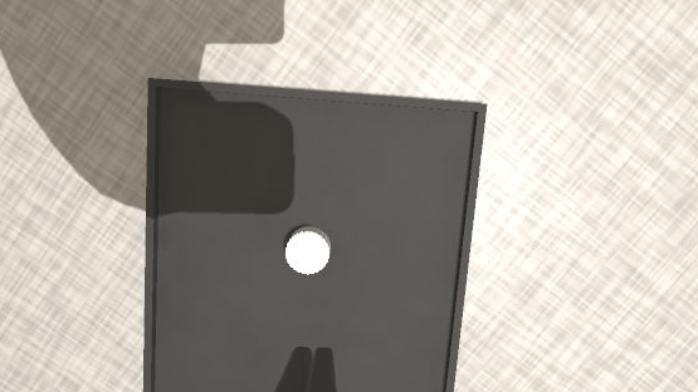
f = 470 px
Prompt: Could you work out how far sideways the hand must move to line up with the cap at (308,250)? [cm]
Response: 1.9 centimeters left

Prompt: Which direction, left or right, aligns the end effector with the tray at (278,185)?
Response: left

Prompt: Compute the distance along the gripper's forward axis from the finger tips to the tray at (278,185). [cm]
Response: 21.5 centimeters

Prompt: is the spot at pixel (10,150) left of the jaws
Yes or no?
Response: yes

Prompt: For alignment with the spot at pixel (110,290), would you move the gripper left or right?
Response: left

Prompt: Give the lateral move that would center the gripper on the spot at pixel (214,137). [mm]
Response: 89 millimeters left

